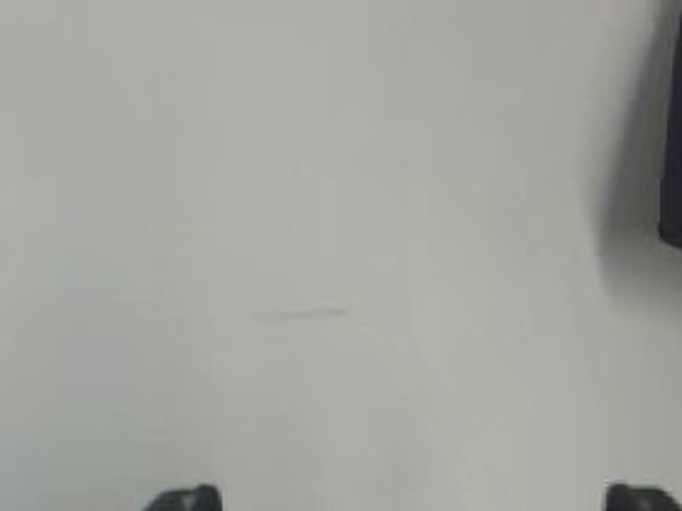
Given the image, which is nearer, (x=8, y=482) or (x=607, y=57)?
(x=8, y=482)

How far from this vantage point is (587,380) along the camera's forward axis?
0.405m

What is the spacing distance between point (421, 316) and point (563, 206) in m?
0.075

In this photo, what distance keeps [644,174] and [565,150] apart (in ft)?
0.103

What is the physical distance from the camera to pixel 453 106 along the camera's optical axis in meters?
0.480

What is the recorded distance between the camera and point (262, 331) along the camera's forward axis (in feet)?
1.360

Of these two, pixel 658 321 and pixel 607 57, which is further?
pixel 607 57

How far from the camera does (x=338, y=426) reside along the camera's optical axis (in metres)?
0.394

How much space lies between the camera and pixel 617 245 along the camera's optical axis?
439 millimetres

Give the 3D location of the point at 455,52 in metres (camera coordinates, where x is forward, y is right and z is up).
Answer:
(0.498, 0.048, 0.084)

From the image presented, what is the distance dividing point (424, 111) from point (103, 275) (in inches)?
5.61

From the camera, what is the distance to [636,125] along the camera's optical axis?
0.476m

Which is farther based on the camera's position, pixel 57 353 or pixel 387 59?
pixel 387 59

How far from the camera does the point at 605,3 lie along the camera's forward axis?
1.699 feet

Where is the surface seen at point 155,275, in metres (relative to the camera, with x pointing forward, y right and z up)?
(0.428, -0.066, -0.007)

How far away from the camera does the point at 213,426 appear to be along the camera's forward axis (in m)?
0.393

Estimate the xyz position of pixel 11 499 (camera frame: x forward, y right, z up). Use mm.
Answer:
(377, -102, -76)

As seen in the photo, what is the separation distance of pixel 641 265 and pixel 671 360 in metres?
0.040

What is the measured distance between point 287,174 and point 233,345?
0.078 metres

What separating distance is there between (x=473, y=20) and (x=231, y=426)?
215mm

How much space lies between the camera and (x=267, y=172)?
45.7 centimetres
